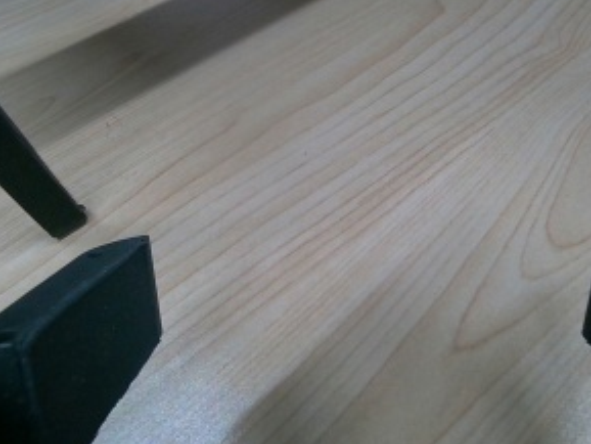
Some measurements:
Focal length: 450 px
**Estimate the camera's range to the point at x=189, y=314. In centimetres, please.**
Around 19.0 cm.

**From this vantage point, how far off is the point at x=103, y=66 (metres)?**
Around 0.316 m.

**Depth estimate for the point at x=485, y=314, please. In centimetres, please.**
Around 17.2 cm.

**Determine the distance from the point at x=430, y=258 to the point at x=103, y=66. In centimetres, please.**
Around 25.9 cm.

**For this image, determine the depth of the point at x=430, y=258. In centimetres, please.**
Around 19.0 cm.

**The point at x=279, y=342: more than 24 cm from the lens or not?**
No.

